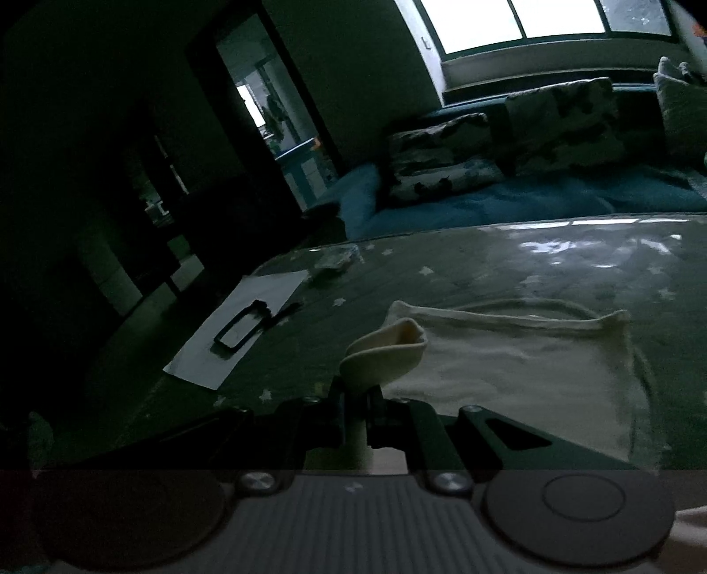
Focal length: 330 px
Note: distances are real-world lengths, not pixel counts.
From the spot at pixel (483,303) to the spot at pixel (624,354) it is 181 mm.
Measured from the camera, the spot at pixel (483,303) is 370 mm away.
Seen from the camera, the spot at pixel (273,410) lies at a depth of 372 mm.
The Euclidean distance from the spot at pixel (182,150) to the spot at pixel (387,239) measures 3024 mm.
